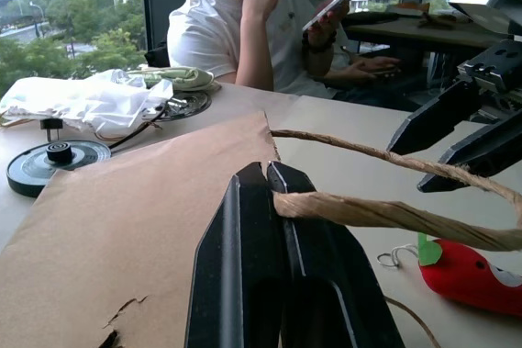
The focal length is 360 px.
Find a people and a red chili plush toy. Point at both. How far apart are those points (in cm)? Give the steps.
People: pixel (234, 30), depth ≈ 90.2 cm
Red chili plush toy: pixel (462, 276), depth ≈ 26.2 cm
Offset in the image plane ≈ 43.9 cm
Depth offset = 90.2 - 26.2 = 64.0 cm
Straight-line distance = √(offset in the image plane² + depth offset²) = √(43.9² + 64.0²) = 77.6 cm
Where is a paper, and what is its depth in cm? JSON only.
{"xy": [124, 274], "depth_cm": 13.0}
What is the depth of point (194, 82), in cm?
71.8
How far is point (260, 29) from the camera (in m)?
0.840
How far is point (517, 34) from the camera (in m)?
0.195
